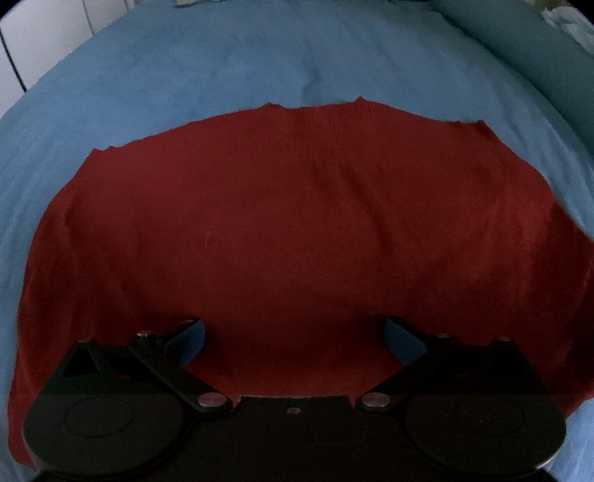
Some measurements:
Query: Which one is farther, camera-wise: the dark red garment at pixel (297, 230) or the blue bedsheet at pixel (259, 55)?
Result: Looks like the blue bedsheet.
Query: What's the distance from my viewpoint to the spot at (235, 148)?
Result: 16.8 cm from the camera.
Query: How far back from the lens is the spot at (479, 294)?
Result: 13.7 cm or so.
Query: What distance separates the spot at (290, 244) from the camera?
Result: The spot at (290, 244) sits about 14.5 cm away.
Query: Tell me which of the spot at (450, 61) and the spot at (157, 388) sits nearer to the lens.
Result: It's the spot at (157, 388).
